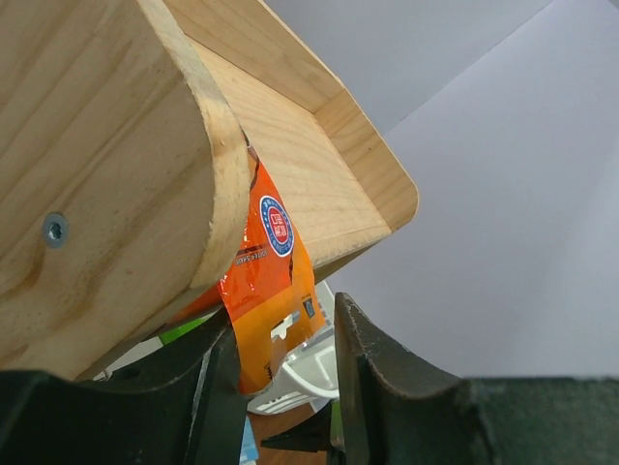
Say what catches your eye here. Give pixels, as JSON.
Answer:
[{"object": "orange snack packet", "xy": [271, 290]}]

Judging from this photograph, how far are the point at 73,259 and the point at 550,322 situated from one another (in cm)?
81.4

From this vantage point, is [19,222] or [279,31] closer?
[19,222]

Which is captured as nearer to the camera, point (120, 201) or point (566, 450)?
point (566, 450)

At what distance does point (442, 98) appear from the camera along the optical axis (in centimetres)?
79.5

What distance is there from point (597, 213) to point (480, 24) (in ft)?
1.32

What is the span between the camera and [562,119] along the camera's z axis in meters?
0.70

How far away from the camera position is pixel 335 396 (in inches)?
25.30

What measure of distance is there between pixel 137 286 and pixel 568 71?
33.87 inches

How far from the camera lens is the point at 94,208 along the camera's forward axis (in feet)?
0.31

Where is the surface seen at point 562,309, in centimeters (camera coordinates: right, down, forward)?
(46.5, 13.9, 70.4)

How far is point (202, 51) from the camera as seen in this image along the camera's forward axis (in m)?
0.27

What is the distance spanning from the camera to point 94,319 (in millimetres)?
99

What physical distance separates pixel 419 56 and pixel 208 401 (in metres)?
0.71

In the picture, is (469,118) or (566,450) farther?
(469,118)

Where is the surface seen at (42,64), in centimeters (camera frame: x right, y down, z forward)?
(-7.1, -4.5, 9.7)

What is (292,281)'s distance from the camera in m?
0.15

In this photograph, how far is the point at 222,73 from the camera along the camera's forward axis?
279mm
